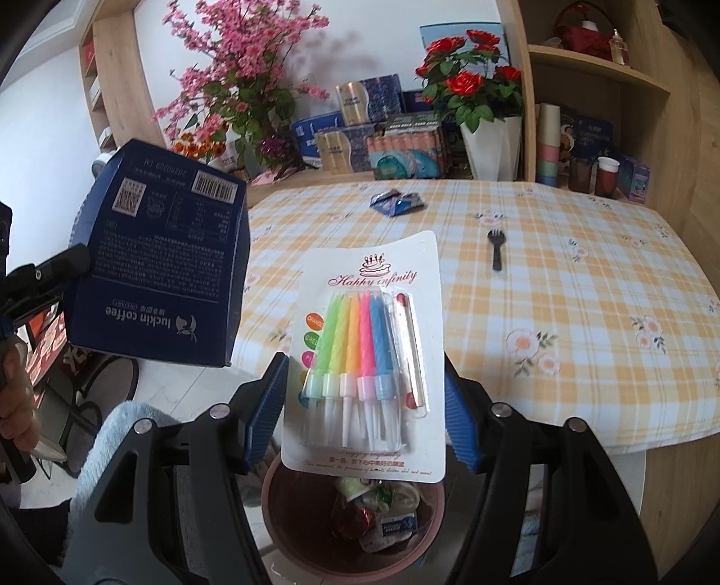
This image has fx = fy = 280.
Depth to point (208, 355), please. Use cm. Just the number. 16.0
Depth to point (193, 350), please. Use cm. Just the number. 15.2
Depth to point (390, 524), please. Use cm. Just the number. 38.3
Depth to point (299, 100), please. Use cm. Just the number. 100.3
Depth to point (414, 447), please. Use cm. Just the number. 8.6
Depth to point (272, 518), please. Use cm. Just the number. 28.3
